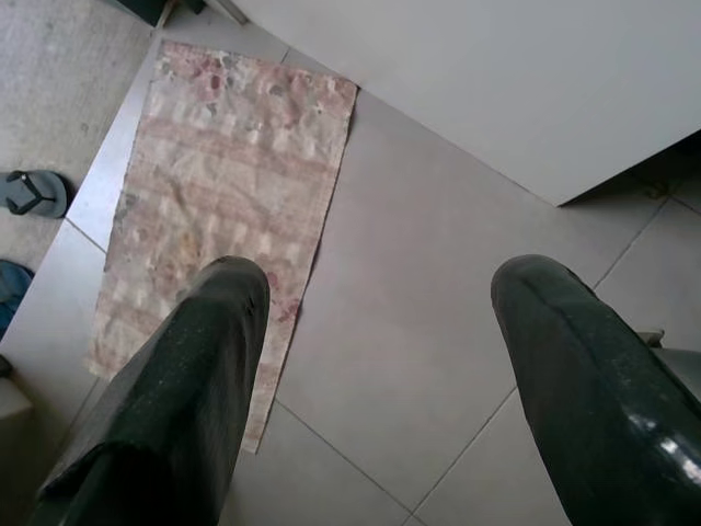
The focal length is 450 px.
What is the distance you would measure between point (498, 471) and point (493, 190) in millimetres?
413

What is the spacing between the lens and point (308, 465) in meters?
0.737

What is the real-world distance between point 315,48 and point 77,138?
58.8cm

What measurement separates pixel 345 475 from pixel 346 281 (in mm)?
318

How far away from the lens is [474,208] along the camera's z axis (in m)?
0.639

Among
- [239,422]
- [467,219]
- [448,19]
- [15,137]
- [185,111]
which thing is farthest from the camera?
[15,137]

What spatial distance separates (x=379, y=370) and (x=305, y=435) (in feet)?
0.572

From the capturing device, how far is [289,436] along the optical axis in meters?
0.741

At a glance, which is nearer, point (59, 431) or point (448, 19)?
point (448, 19)

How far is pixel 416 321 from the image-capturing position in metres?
0.672

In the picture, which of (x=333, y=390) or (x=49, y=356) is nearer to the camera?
(x=333, y=390)

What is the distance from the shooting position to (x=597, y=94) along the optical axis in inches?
10.33

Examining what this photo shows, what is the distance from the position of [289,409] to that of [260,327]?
68.7 centimetres

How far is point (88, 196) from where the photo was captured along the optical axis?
2.738ft

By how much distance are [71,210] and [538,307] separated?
0.967 meters

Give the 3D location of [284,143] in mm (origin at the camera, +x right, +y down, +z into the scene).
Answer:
(-114, -190, 716)

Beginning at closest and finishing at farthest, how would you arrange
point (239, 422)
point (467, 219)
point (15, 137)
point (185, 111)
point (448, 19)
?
1. point (239, 422)
2. point (448, 19)
3. point (467, 219)
4. point (185, 111)
5. point (15, 137)

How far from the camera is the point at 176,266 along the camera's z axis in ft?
2.547

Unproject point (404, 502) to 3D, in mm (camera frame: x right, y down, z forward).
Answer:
(78, 381, 695)

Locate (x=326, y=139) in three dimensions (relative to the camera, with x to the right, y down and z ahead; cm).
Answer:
(-4.4, -19.0, 69.6)

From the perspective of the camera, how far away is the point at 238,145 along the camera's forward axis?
738mm

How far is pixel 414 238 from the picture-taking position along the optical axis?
2.187ft

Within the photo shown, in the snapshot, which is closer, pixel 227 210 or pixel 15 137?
pixel 227 210
